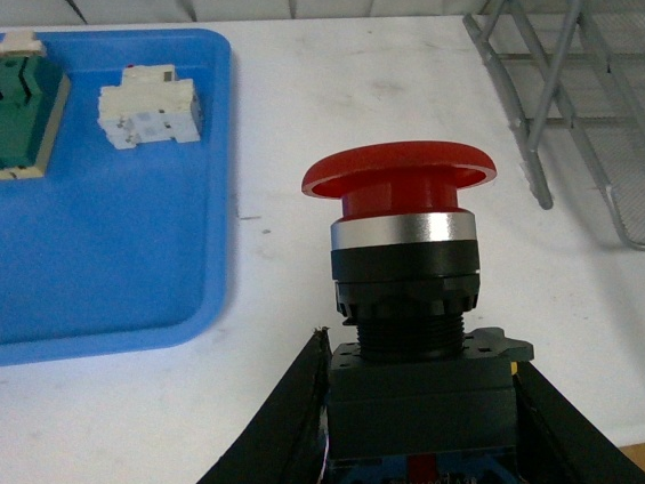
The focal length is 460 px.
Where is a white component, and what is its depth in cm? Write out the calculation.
Position in the image: (153, 107)
Edges: (99, 110), (198, 100)
Size in the image = √((198 - 99)² + (110 - 100)²) = 100 px
True size ≈ 8.0 cm
Distance = focal length · true size / size in the image = 460 · 8.0 / 100 = 36.8 cm
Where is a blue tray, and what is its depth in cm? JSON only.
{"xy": [115, 216], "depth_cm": 37.1}
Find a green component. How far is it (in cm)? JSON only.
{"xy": [29, 78], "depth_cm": 38.0}
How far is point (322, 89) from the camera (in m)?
0.465
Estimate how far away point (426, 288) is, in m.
0.078
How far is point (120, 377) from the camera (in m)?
0.305
